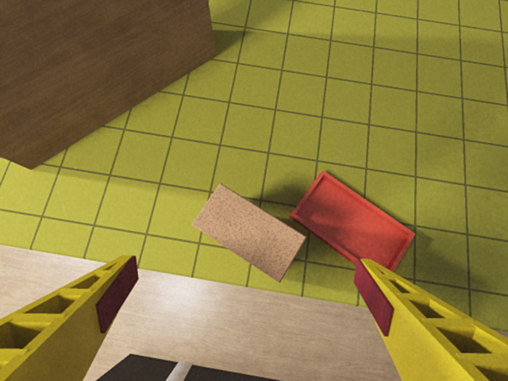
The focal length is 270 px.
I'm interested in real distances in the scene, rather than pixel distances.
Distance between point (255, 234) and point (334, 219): 11.6 cm
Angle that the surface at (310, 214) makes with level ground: 0°
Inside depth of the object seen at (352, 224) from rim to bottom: 0.8 cm
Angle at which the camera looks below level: 75°
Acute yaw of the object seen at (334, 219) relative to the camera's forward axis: 58°
